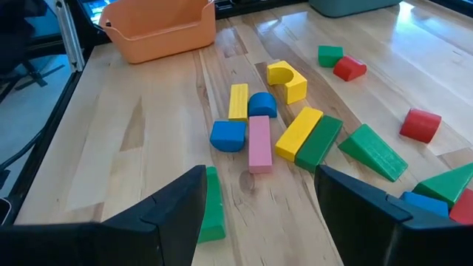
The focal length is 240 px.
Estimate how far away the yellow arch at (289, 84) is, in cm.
35.7
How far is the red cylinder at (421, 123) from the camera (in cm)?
26.3
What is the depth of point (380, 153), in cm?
24.3
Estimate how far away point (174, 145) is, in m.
0.301
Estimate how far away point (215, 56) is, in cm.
44.2
